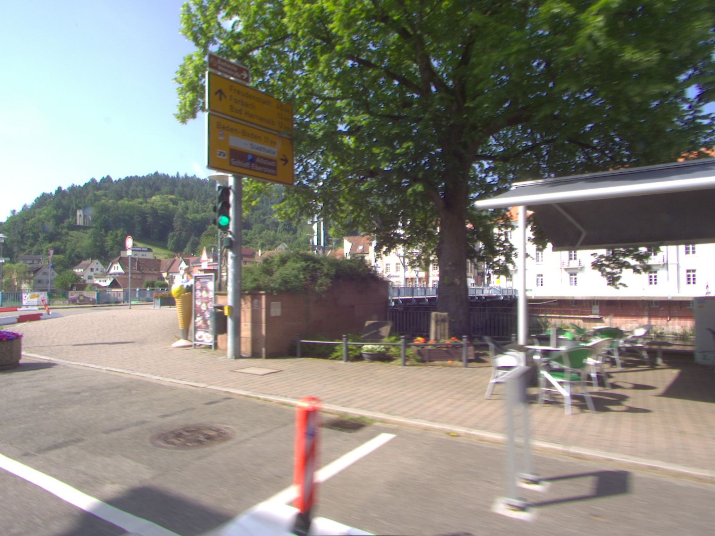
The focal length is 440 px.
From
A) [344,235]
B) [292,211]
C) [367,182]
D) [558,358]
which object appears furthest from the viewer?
[344,235]

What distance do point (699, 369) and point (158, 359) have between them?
10.9m

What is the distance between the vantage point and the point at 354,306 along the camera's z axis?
473 inches

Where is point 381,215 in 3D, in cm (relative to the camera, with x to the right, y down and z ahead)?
(71, -151, 1320)

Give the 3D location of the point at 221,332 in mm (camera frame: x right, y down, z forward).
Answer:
(-2985, 1370, 9613)

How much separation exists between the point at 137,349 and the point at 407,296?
25323 millimetres

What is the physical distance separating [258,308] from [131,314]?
985 centimetres

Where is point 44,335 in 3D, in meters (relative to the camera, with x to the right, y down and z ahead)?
(-8.73, 1.81, 12.27)

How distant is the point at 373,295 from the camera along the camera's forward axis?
1286 cm

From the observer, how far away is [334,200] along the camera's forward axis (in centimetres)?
1207

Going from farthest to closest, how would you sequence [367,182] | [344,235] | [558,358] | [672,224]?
[344,235] > [367,182] > [672,224] > [558,358]

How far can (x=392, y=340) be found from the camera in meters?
9.43

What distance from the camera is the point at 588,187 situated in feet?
20.7

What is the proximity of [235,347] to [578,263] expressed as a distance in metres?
58.1

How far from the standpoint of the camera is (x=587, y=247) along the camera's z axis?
34.0ft

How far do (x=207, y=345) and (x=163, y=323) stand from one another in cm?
451

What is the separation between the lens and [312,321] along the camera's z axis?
1056cm

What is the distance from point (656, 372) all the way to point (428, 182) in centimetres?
615

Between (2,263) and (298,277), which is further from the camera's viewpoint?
(2,263)

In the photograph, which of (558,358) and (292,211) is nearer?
(558,358)

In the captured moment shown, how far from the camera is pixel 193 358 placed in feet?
29.6

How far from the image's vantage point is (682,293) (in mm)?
49967

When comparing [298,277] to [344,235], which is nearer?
[298,277]
